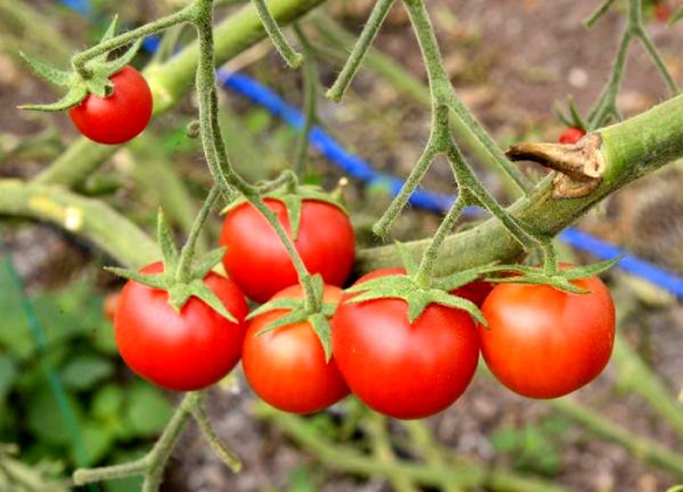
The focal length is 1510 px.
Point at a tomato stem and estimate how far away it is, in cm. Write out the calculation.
Position in the image: (130, 38)
Endpoints: (73, 66), (194, 7)
Apparent size = √((194 - 73)² + (66 - 7)²) = 135 px
Physical size ≈ 2.7 cm
Distance from the camera = focal length × physical size / apparent size = 1510 × 2.7 / 135 = 30.2 cm
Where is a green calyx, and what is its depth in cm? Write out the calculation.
Position in the image: (411, 295)
Endpoints: (347, 289), (480, 310)
Apparent size = √((480 - 347)² + (310 - 289)²) = 135 px
Physical size ≈ 2.8 cm
Distance from the camera = focal length × physical size / apparent size = 1510 × 2.8 / 135 = 31.3 cm
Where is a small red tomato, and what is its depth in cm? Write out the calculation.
Position in the image: (405, 354)
Endpoints: (332, 332), (473, 375)
Apparent size = √((473 - 332)² + (375 - 332)²) = 147 px
Physical size ≈ 3.0 cm
Distance from the camera = focal length × physical size / apparent size = 1510 × 3.0 / 147 = 30.8 cm
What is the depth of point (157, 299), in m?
0.344
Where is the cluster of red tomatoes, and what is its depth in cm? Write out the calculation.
Position in the image: (361, 330)
Endpoints: (115, 313), (611, 346)
Apparent size = √((611 - 115)² + (346 - 313)²) = 497 px
Physical size ≈ 10.5 cm
Distance from the camera = focal length × physical size / apparent size = 1510 × 10.5 / 497 = 31.9 cm
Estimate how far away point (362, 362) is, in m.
0.313
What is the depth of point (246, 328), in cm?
34.9
